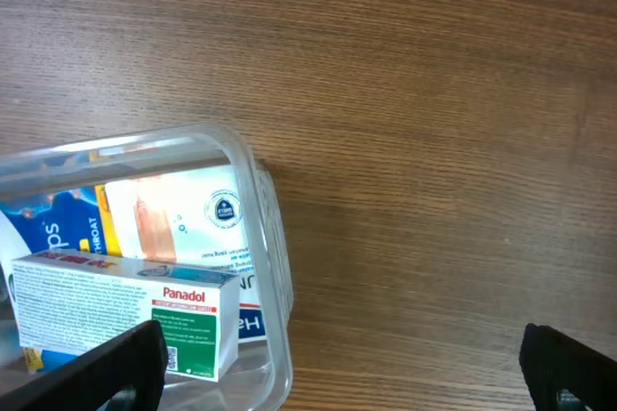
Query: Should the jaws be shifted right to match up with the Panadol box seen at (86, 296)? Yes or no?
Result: no
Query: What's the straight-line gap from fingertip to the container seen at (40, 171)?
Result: around 228mm
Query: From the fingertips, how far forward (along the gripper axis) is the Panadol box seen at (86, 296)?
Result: around 78mm
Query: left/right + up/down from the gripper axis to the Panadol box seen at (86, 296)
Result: 137mm left / 50mm down
